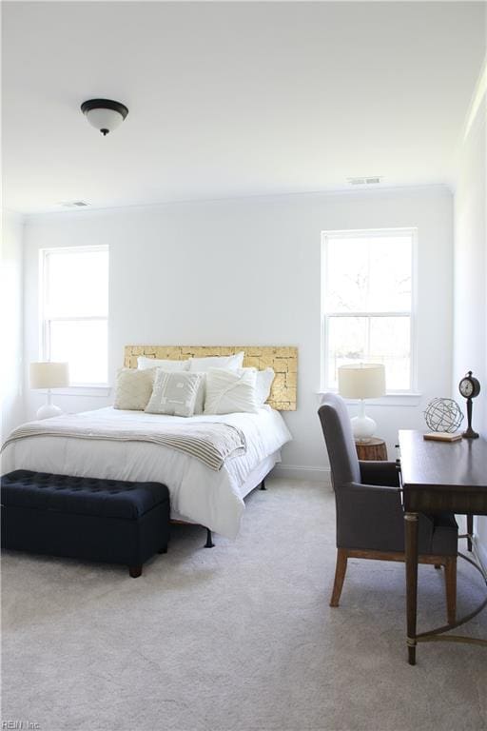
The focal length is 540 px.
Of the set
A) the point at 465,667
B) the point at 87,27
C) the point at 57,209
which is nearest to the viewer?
the point at 465,667

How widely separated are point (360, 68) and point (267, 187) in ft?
7.27

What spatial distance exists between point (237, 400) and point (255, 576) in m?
1.84

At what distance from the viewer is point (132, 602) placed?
2.66 m

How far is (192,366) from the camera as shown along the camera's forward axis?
16.9ft

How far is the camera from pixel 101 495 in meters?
2.99

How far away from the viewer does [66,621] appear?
247 cm

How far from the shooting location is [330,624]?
2.43 m

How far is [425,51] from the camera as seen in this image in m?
2.68

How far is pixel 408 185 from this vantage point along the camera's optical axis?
16.0ft

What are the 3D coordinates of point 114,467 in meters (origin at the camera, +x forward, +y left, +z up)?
(3.36, 0.81, -0.64)

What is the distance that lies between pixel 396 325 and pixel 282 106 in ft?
8.22

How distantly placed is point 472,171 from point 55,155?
3.04 metres

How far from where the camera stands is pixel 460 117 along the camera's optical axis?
136 inches

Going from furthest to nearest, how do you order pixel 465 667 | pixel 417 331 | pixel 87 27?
pixel 417 331 > pixel 87 27 > pixel 465 667

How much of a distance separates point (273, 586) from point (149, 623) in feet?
2.29

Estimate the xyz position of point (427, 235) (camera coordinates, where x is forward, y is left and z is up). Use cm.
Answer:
(491, -168, 119)

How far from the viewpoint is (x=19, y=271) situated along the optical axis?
6.20 meters

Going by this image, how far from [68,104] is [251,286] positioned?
254cm

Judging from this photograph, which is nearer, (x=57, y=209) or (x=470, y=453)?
(x=470, y=453)

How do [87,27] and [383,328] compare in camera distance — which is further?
[383,328]

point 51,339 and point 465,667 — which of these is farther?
point 51,339

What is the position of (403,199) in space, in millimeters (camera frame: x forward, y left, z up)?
(4980, -1487, 1540)
